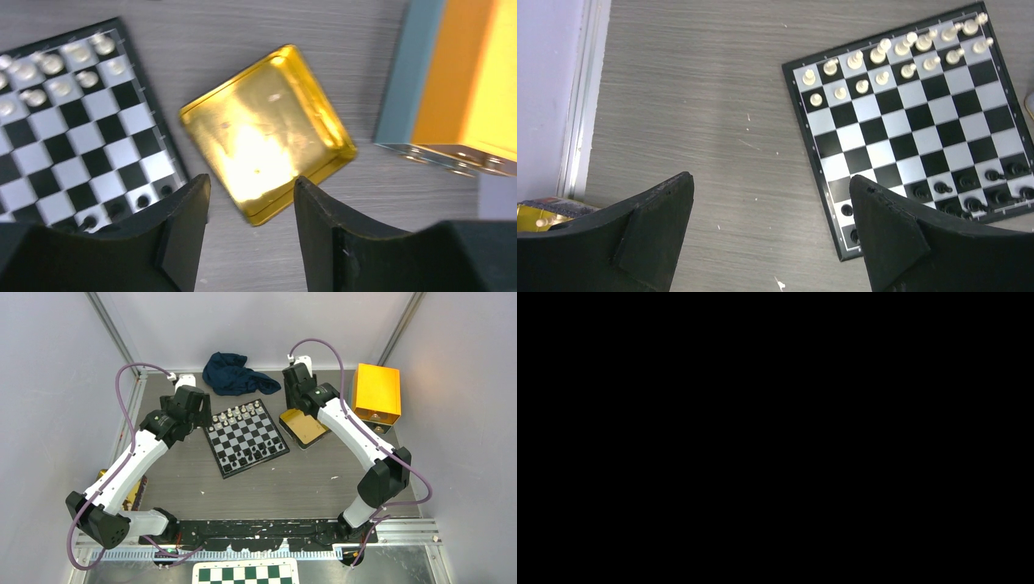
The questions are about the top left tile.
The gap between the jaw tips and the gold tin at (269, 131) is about 22.5 centimeters.
